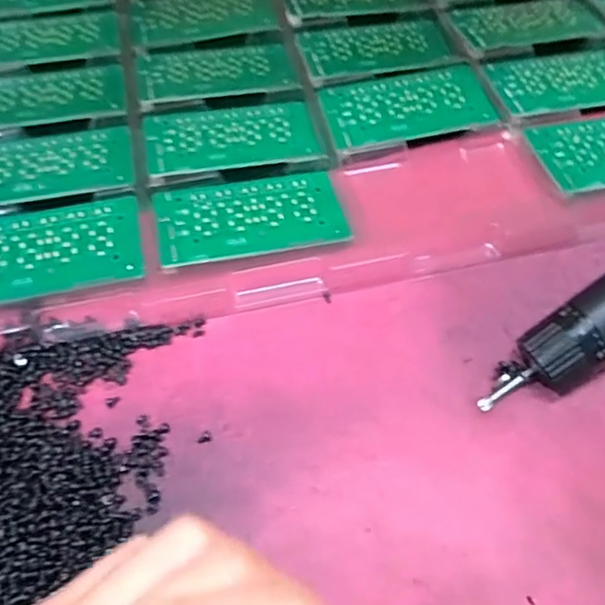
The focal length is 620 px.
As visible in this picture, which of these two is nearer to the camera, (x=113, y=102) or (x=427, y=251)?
(x=427, y=251)

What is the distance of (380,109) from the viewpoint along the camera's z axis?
0.40 metres

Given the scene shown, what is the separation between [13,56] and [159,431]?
0.31 meters

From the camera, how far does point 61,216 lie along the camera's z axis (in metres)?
0.35

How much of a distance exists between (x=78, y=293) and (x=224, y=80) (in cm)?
18.7

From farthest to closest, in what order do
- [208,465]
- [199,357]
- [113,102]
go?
[113,102]
[199,357]
[208,465]

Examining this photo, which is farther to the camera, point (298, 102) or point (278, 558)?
point (298, 102)

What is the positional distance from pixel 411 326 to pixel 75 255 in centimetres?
18.7

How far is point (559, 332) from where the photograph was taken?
0.953ft

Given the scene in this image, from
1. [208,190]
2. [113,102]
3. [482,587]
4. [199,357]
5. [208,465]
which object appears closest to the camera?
[482,587]

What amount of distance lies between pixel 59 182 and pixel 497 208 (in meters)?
0.26

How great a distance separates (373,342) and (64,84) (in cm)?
28.1

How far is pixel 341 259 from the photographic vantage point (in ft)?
1.12

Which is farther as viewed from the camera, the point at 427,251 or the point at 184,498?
the point at 427,251

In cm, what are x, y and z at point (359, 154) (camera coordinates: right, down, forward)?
(3.6, -9.2, 38.4)

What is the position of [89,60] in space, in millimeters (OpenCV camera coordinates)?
(-151, -171, 436)

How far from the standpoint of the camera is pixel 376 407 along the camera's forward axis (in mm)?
302

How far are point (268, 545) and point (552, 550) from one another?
123 mm

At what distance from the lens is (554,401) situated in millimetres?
303

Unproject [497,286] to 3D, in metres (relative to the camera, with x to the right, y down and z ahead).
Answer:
(0.107, -0.009, 0.339)

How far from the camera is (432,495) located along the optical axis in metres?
0.28

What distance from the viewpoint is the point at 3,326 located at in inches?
12.68

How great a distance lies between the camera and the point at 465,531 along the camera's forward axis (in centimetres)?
27.1
